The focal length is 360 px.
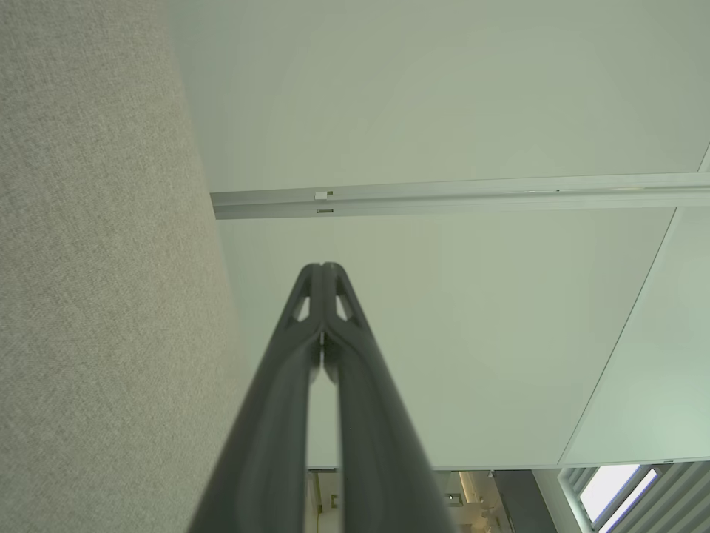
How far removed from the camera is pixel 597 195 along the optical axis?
764 millimetres

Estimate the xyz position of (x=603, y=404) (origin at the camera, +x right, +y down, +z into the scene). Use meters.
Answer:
(0.715, 0.398, 1.119)

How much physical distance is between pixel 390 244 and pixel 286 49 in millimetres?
436

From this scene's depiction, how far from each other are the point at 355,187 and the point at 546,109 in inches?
14.48

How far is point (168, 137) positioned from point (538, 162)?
26.72 inches

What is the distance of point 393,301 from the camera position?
0.888m

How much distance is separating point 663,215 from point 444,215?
45.7 cm

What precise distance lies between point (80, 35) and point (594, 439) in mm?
1526

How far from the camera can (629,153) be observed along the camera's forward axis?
2.425 ft

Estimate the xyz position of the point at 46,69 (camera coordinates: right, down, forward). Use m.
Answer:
(-0.152, -0.098, 0.153)

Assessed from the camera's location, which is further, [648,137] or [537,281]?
[537,281]

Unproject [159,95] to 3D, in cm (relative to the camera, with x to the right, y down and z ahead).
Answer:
(-15.8, -13.9, 26.8)

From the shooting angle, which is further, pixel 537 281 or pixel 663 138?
pixel 537 281

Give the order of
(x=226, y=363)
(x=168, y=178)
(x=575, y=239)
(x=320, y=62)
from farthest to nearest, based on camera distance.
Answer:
(x=575, y=239), (x=320, y=62), (x=226, y=363), (x=168, y=178)

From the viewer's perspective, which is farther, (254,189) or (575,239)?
(575,239)

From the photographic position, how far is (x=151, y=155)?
253 mm

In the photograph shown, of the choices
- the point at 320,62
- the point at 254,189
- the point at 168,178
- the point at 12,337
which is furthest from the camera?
the point at 254,189

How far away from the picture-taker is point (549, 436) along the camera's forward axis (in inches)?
46.89

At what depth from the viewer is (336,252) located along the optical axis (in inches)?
32.02

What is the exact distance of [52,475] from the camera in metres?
0.160

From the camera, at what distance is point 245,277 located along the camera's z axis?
2.755ft

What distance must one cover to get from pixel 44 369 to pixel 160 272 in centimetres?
12.0

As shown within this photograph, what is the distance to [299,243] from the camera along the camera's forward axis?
0.796 m
